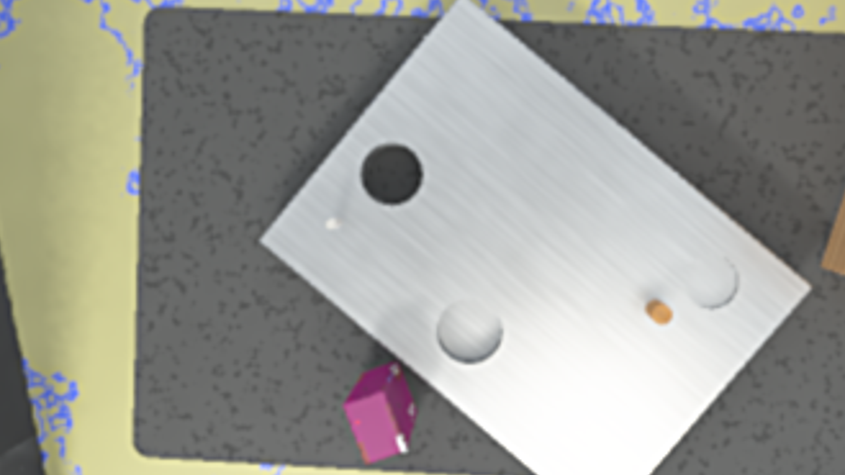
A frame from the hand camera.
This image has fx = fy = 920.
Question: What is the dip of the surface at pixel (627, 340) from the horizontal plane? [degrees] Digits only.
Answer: 0

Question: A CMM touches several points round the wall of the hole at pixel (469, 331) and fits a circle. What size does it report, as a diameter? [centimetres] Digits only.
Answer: 3.0

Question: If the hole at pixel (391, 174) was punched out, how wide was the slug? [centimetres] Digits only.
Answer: 2.9

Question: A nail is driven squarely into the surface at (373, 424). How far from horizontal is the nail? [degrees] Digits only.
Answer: 90

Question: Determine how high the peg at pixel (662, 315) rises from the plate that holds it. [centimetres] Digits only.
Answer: 1.7

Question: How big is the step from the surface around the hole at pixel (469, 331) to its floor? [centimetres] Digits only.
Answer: 1.3

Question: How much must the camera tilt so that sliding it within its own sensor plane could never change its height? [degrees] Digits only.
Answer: 5

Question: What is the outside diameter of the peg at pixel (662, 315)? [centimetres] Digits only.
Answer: 0.9

